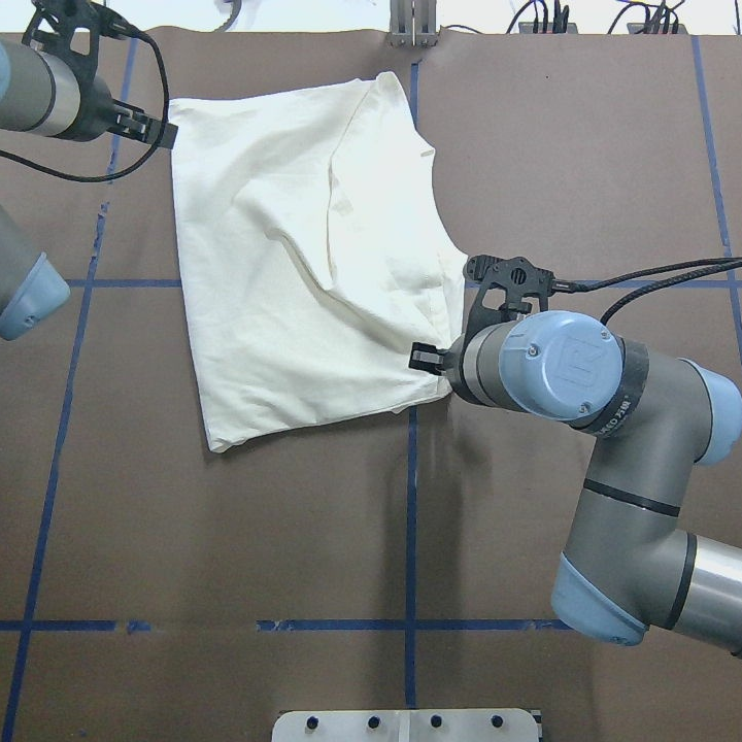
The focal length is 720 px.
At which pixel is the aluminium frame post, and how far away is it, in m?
(411, 23), 0.990 m
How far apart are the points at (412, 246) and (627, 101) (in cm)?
38.2
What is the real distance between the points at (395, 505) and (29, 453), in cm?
42.2
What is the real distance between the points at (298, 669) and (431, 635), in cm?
14.0
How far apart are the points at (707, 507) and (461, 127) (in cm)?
58.2
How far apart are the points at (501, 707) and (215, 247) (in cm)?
61.7
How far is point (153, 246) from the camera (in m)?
0.91
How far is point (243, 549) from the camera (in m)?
0.79
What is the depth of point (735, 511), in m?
0.80
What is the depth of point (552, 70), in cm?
102.2
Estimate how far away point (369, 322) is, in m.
0.87
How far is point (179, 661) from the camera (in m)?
0.74
